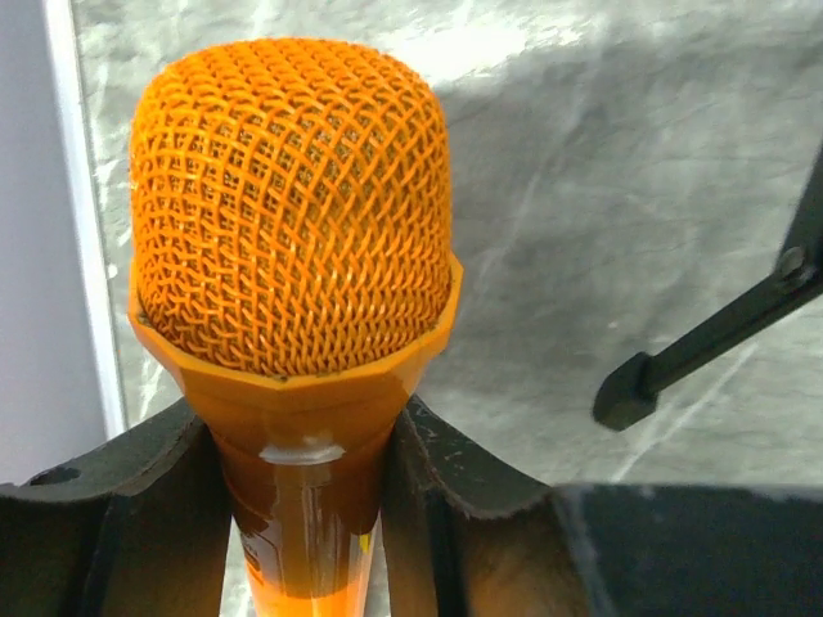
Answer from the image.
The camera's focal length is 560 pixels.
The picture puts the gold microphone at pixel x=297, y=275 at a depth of 2.9 inches.
